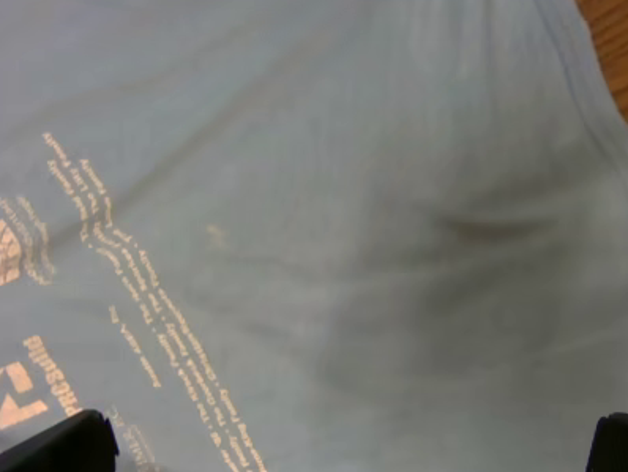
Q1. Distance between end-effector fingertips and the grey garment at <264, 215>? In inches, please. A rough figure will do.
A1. 7

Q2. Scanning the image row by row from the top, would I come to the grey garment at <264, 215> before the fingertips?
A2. yes

